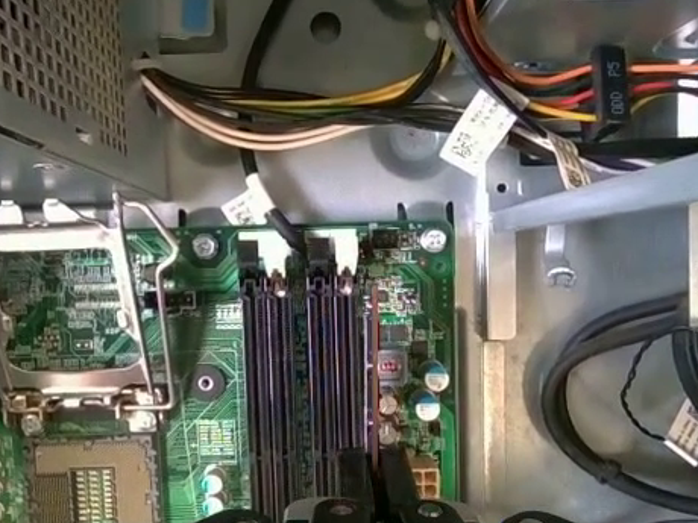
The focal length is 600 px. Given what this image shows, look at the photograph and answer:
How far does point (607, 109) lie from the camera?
0.554 ft

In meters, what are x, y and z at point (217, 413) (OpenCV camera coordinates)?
(-0.042, 0.049, 0.189)

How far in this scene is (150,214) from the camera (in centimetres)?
16.2

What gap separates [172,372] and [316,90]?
0.335ft

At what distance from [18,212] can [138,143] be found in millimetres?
37

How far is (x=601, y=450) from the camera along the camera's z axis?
0.211m

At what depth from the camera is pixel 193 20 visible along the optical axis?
198mm

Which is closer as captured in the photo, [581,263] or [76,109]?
[76,109]

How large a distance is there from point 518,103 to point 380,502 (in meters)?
0.108

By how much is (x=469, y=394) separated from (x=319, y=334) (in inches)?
2.32

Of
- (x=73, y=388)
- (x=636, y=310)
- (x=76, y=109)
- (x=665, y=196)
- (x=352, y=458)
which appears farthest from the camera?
(x=636, y=310)

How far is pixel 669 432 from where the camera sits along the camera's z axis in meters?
0.206

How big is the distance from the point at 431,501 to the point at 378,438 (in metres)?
0.065

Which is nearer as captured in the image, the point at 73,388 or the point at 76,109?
the point at 76,109

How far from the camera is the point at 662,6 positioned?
15.0 cm

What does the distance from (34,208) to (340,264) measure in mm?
86

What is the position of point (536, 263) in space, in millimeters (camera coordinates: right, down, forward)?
(64, 1, 209)

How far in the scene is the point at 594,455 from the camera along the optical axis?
8.04 inches

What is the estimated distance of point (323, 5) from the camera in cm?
20.1

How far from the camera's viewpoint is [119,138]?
152 mm

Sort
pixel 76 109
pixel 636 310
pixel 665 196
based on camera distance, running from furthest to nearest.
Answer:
pixel 636 310, pixel 76 109, pixel 665 196

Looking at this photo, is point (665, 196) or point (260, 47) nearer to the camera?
point (665, 196)

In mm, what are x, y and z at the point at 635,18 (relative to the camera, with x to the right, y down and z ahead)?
(72, -61, 156)
